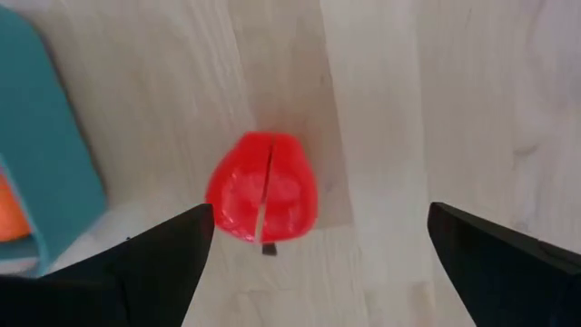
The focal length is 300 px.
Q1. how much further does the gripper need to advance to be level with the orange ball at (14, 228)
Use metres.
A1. about 0.055 metres

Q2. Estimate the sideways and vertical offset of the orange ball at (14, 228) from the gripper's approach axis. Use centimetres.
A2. left: 17.7 centimetres, down: 4.2 centimetres

